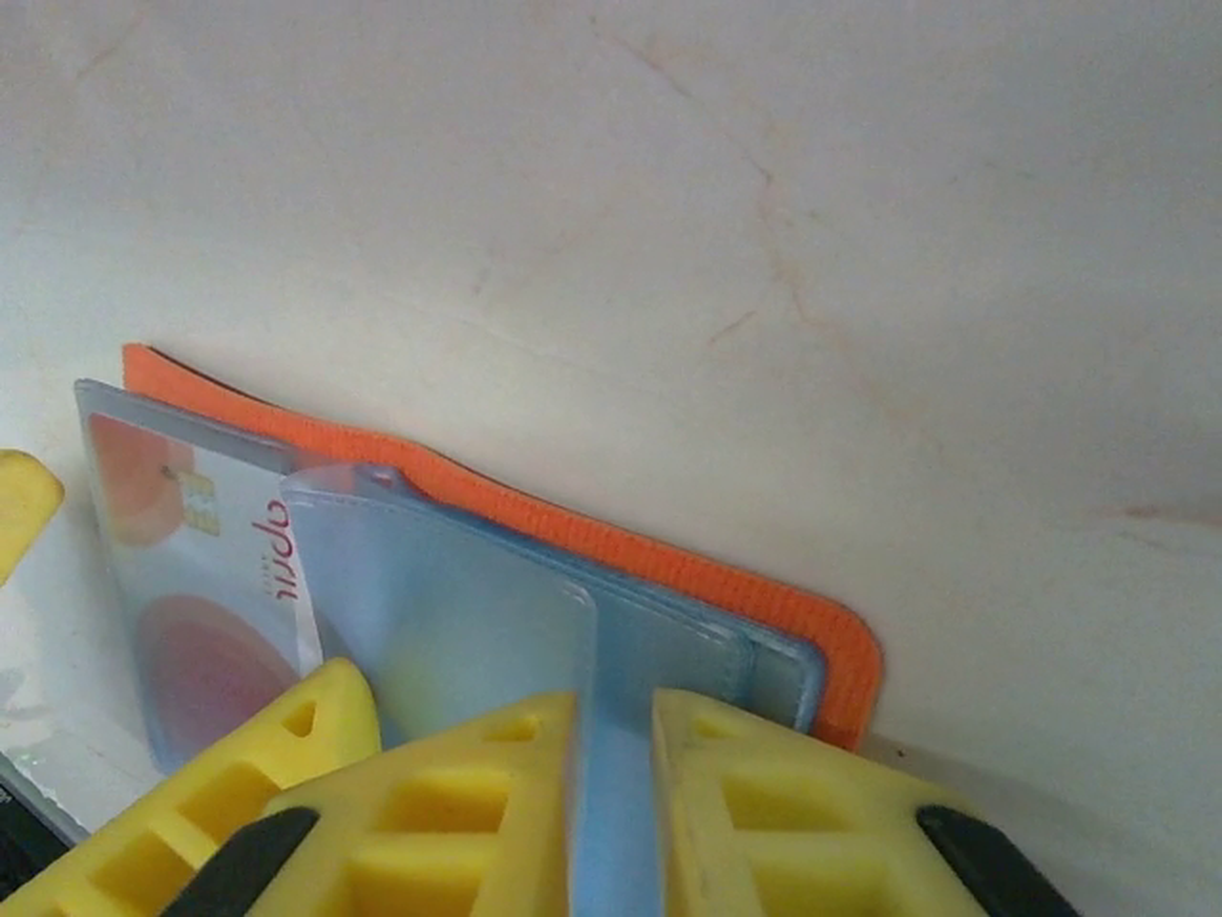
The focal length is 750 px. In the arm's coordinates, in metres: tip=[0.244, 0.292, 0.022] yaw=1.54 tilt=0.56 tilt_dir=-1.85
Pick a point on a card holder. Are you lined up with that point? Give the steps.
Card holder: pixel (575, 526)
Going straight down, the gripper lands at: (630, 713)
Error right in the picture: about -0.012 m
Error up in the picture: about 0.022 m
Picture right, in the arm's axes = (cos(yaw), sin(yaw)) = (cos(1.54), sin(1.54)) = (0.031, 1.000)
Picture up, in the arm's axes = (-sin(yaw), cos(yaw)) = (-1.000, 0.031)
Move = error right * picture right + error up * picture up = -0.012 * (0.031, 1.000) + 0.022 * (-1.000, 0.031) = (-0.022, -0.011) m
New position = tip + move = (0.244, 0.292) + (-0.022, -0.011) = (0.222, 0.281) m
Distance to move = sqrt((-0.022)^2 + (-0.011)^2) = 0.025 m
Lined up (within 0.02 m)? 0.025 >= 0.02, so no
